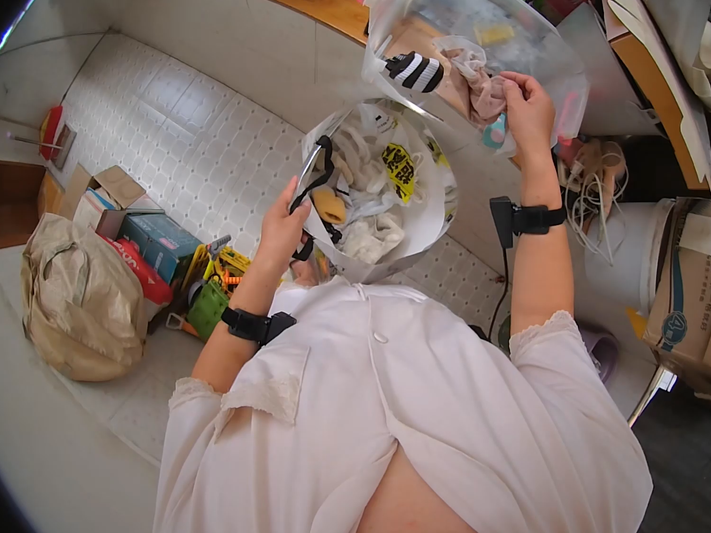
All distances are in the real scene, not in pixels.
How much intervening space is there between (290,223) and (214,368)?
0.739 feet

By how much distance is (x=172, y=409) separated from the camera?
0.267 metres

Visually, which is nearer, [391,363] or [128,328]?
[391,363]

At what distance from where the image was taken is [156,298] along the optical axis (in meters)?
0.862

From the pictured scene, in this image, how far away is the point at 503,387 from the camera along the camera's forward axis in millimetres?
194

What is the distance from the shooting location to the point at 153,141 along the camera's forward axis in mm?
1196

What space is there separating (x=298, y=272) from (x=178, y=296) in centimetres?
57.1

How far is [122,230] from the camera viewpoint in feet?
2.999

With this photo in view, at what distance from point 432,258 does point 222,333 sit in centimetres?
126.6

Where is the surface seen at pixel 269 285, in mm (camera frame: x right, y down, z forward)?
(-117, 26, 382)

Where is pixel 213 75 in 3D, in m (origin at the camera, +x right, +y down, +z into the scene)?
(-0.743, -0.936, 1.096)

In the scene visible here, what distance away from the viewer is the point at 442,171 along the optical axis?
608 mm

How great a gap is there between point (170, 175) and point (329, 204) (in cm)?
114.3

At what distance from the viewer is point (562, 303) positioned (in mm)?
303

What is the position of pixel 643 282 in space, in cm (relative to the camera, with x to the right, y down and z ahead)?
(54.8, 3.5, 35.2)

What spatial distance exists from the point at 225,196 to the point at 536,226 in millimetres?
1331

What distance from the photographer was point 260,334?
37.9cm

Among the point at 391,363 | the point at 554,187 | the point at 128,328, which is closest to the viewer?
the point at 391,363

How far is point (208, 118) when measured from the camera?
1225mm

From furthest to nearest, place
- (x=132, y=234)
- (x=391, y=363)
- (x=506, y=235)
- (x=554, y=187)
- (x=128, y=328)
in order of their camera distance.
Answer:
(x=132, y=234), (x=128, y=328), (x=506, y=235), (x=554, y=187), (x=391, y=363)

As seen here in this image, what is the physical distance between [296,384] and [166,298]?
40.04 inches

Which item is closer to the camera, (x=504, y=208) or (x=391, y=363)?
(x=391, y=363)

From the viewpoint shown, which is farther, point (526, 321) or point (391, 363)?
point (526, 321)
